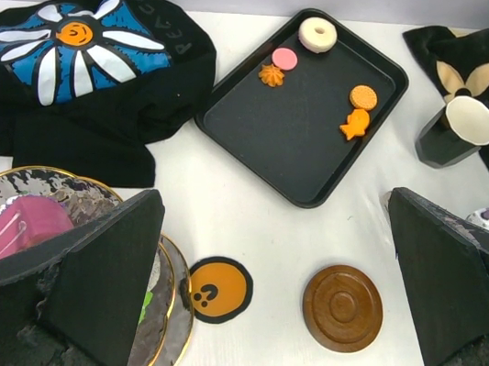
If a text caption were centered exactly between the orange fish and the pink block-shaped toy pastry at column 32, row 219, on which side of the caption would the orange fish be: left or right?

right

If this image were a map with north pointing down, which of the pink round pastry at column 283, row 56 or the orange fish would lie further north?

the orange fish

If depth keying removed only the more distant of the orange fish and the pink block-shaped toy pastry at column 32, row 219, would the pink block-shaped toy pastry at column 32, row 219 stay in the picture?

yes

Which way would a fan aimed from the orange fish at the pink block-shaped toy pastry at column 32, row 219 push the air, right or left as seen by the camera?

left

